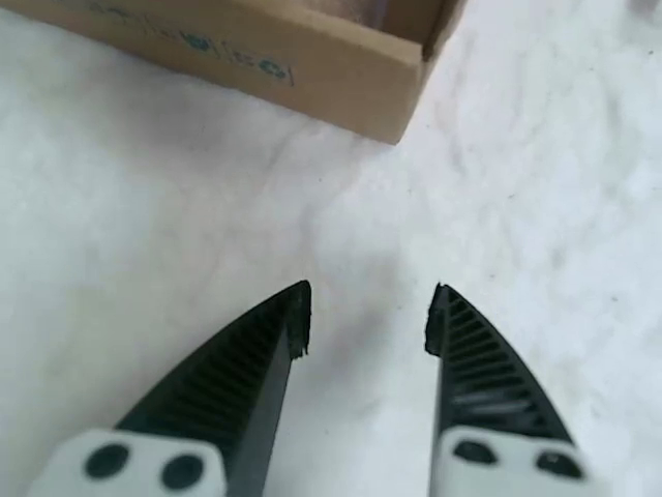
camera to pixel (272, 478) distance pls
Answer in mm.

147 mm from the camera.

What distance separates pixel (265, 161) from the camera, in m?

Looks like 0.163 m.

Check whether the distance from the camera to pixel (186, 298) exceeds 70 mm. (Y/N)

Y

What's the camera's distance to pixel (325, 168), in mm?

Roughly 161 mm from the viewpoint.

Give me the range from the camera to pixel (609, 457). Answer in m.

Depth: 0.144 m.

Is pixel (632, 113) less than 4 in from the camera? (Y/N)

N

